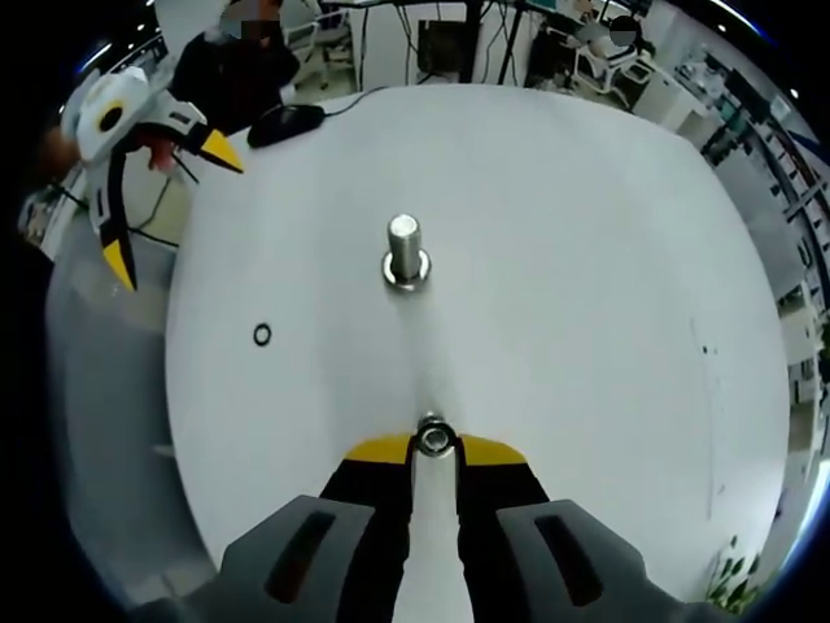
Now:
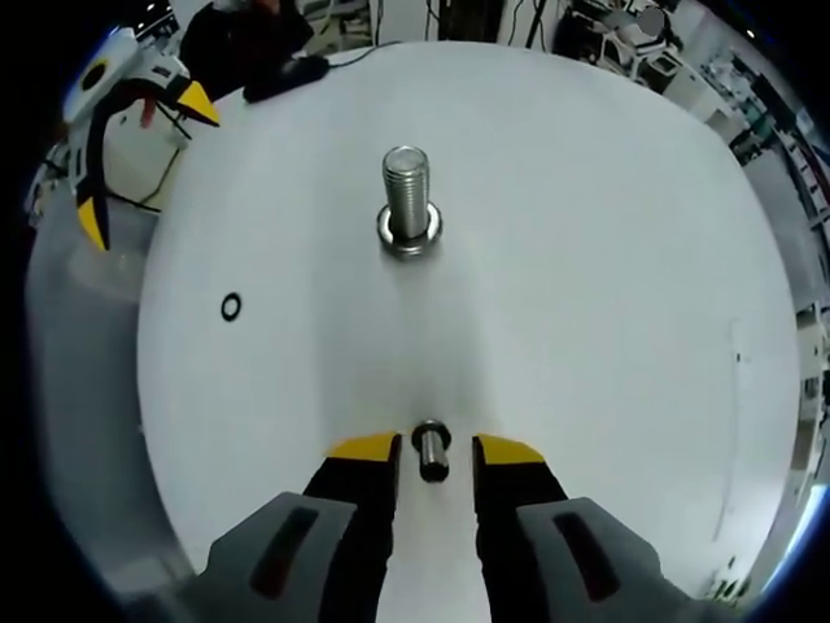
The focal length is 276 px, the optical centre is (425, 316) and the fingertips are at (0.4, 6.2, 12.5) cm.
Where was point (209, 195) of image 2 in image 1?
[227, 235]
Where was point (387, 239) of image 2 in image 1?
[389, 279]
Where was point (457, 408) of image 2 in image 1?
[449, 413]
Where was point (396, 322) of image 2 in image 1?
[399, 344]
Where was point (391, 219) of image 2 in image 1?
[392, 263]
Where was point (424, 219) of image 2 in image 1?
[417, 264]
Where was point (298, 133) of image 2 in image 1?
[303, 178]
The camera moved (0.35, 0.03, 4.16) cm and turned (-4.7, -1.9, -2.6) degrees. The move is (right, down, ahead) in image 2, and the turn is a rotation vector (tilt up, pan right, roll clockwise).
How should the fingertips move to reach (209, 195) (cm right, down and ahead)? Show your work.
In image 1: (227, 235)
Lens distortion: too large to triangulate
Depth ~ 17.4 cm
Right of the camera ~ -19.6 cm
Down from the camera ~ -11.0 cm
From the fingertips = (right, down, depth) - fingertips = (-19.6, -11.0, 17.4) - (0.4, 6.2, 12.5) = (-20.0, -17.2, 4.9) cm
Would closing now pinch that exact spot? no
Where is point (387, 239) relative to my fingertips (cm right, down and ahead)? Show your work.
In image 1: (389, 279)
Lens distortion: too large to triangulate
Depth ~ 14.6 cm
Right of the camera ~ -2.1 cm
Down from the camera ~ -4.2 cm
From the fingertips = (right, down, depth) - fingertips = (-2.1, -4.2, 14.6) - (0.4, 6.2, 12.5) = (-2.5, -10.4, 2.1) cm
Would closing now pinch that exact spot? no
